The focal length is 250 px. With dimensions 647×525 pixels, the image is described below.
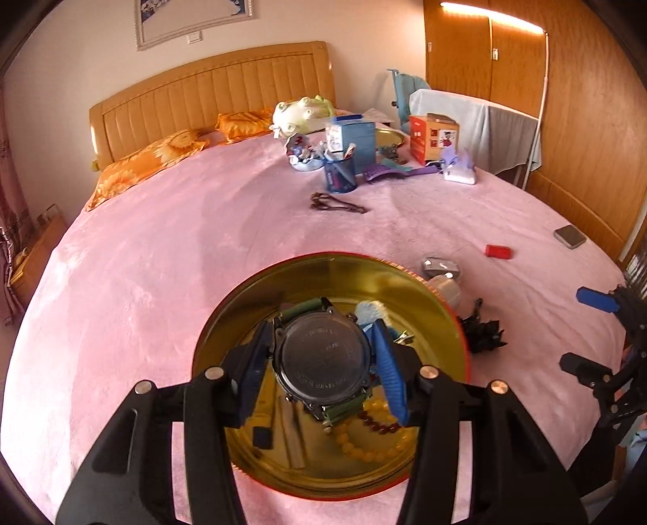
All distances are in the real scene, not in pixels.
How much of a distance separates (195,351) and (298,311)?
15.3 centimetres

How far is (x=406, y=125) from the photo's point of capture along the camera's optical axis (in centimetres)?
160.0

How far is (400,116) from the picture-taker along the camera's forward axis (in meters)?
1.614

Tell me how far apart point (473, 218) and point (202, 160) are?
3.450 ft

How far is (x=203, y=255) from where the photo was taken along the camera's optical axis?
1.486ft

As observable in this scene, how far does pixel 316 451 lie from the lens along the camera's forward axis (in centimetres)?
20.4

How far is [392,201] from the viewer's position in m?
0.563

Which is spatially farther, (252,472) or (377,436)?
(377,436)

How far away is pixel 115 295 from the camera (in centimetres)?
39.7

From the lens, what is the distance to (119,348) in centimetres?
30.2

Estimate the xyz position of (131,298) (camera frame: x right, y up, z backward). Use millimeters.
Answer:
(-382, -67, -387)

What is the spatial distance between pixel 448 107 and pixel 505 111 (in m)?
0.333

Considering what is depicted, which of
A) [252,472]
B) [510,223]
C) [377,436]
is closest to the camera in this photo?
[252,472]

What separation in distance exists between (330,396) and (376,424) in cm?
16.4

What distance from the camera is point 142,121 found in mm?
1113

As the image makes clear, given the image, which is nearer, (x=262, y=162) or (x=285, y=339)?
(x=285, y=339)

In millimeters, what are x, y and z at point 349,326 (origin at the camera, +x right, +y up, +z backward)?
(14, -31, -121)

